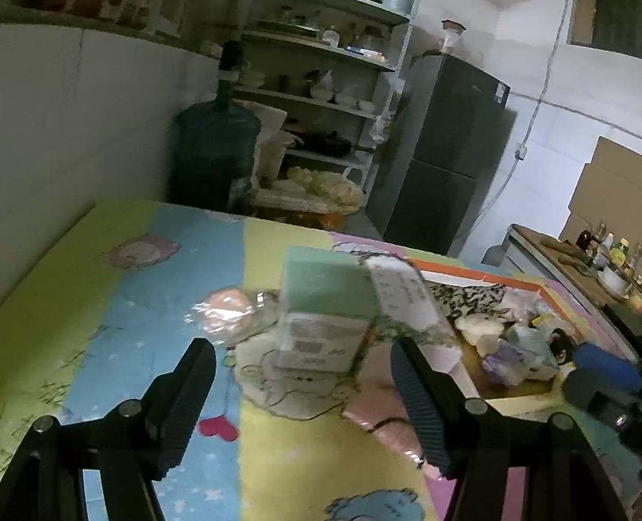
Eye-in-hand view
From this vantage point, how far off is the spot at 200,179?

93.1 centimetres

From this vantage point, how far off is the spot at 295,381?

24.2 centimetres

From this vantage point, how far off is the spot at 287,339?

23.3 centimetres

